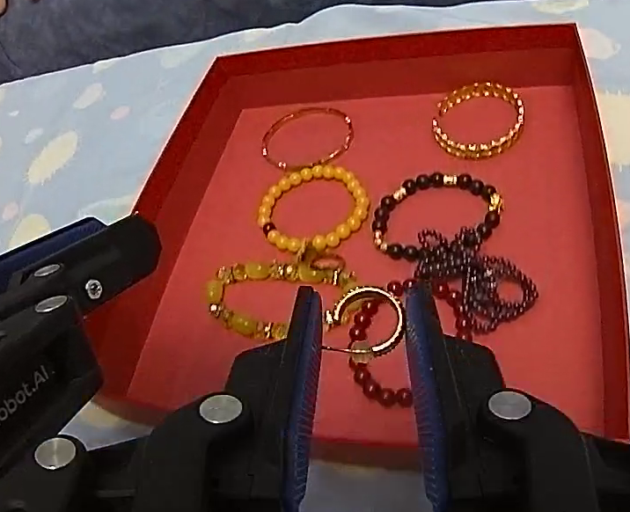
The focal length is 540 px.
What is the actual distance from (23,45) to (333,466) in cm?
113.2

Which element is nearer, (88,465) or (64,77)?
(88,465)

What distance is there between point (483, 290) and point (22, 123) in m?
0.50

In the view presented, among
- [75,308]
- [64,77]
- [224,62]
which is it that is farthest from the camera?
[64,77]

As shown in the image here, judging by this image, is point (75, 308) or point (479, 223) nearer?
point (75, 308)

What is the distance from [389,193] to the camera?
0.30m

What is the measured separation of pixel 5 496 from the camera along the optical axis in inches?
2.48

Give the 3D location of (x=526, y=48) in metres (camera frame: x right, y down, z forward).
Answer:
(0.127, -0.122, 0.293)

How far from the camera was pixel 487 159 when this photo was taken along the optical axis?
29.6 centimetres

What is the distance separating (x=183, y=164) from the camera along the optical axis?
0.33 metres

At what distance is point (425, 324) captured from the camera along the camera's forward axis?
10.7 centimetres

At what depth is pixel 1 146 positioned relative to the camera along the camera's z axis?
49.8 centimetres

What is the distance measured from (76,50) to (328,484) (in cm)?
102.3

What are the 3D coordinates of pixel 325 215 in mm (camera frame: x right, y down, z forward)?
(6, -23, 310)

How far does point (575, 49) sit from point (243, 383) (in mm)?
280

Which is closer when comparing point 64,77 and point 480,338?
point 480,338

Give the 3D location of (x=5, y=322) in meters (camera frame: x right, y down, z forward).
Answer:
(-0.058, 0.014, 0.091)

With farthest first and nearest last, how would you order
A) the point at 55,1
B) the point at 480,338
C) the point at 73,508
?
the point at 55,1
the point at 480,338
the point at 73,508

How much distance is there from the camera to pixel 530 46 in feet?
0.96

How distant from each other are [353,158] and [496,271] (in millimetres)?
120

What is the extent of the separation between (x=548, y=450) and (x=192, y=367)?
0.23 metres

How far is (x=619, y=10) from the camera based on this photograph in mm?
334

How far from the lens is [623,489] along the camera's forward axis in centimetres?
6.6
